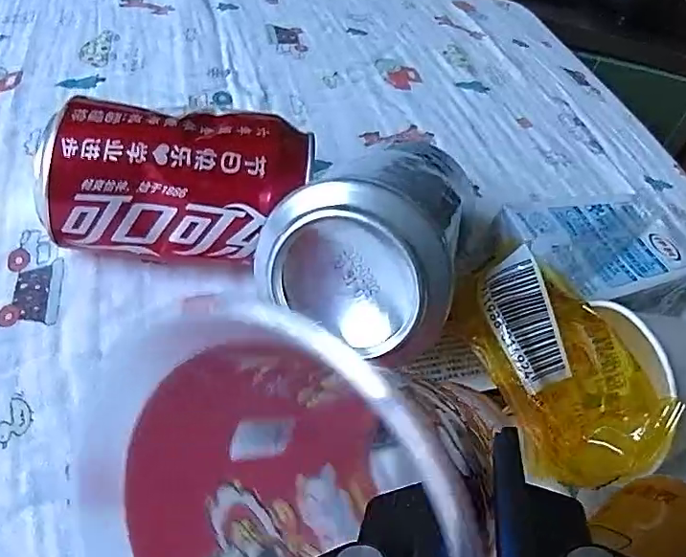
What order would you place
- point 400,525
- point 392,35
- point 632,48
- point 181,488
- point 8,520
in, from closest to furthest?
1. point 400,525
2. point 181,488
3. point 8,520
4. point 392,35
5. point 632,48

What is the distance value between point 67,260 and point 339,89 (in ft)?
0.707

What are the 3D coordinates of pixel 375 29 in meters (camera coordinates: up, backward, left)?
(0.207, -0.462, -0.019)

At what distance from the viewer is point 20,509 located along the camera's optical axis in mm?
169

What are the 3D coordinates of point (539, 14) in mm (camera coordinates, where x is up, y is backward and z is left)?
(345, -678, -239)

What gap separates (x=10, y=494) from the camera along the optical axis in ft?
0.563

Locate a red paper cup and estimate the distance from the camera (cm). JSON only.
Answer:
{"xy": [271, 473], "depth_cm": 14.4}

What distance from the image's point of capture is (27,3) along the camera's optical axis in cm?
39.0

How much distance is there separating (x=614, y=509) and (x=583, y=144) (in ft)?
1.068

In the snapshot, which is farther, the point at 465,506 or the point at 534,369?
the point at 534,369

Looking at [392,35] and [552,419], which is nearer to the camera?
[552,419]

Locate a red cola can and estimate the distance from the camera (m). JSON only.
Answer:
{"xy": [166, 195], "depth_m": 0.215}

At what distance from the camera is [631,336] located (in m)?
0.194

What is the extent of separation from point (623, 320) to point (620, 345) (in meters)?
0.010

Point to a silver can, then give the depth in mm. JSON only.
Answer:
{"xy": [367, 262], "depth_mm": 172}

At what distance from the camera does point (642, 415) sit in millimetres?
181

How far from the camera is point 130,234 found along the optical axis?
0.222 metres

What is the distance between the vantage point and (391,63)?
423 mm

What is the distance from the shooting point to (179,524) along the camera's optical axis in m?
0.139

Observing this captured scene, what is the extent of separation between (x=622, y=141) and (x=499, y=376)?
0.337 m
